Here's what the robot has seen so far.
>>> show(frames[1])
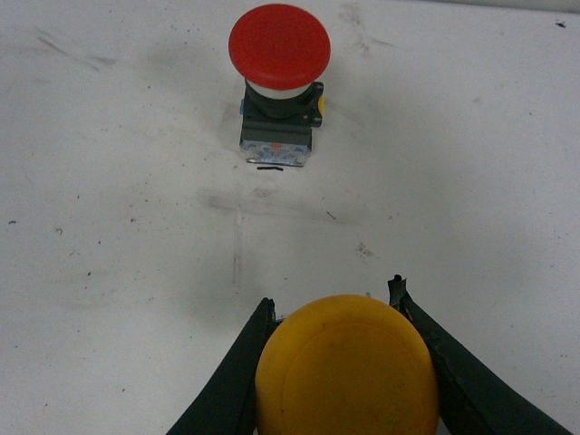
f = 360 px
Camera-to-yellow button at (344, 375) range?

0.070 m.

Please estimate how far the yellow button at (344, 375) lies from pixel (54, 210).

0.185 m.

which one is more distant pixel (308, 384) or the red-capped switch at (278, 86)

The red-capped switch at (278, 86).

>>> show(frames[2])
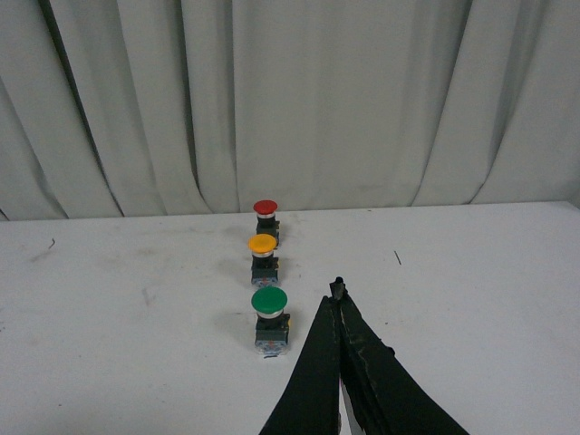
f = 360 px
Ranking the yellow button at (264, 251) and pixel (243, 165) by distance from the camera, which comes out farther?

Pixel (243, 165).

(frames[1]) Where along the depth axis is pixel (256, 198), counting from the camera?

0.199 m.

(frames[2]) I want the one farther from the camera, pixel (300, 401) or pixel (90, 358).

Pixel (90, 358).

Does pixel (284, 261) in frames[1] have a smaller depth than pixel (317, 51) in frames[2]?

Yes.

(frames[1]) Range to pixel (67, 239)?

0.186 m.

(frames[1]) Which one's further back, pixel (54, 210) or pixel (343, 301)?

Pixel (54, 210).

